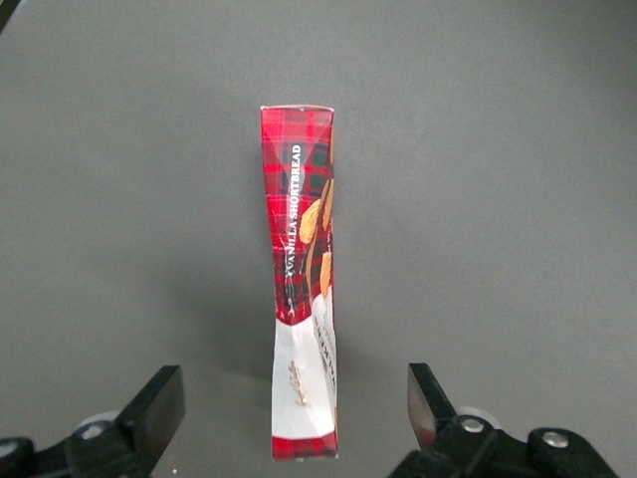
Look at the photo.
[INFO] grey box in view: no
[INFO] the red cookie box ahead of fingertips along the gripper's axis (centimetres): 6
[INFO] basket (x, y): not in the image
